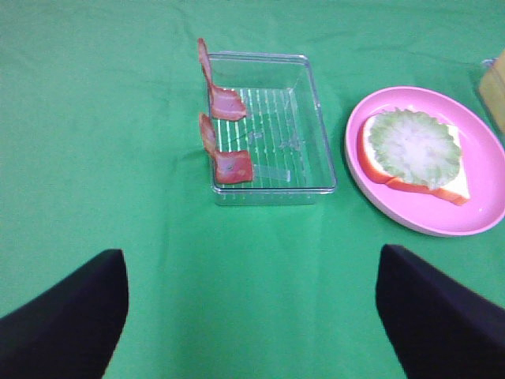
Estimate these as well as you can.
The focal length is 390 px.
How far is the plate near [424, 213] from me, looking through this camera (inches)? 18.3 in
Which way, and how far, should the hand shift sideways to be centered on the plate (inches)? 8.3 in right
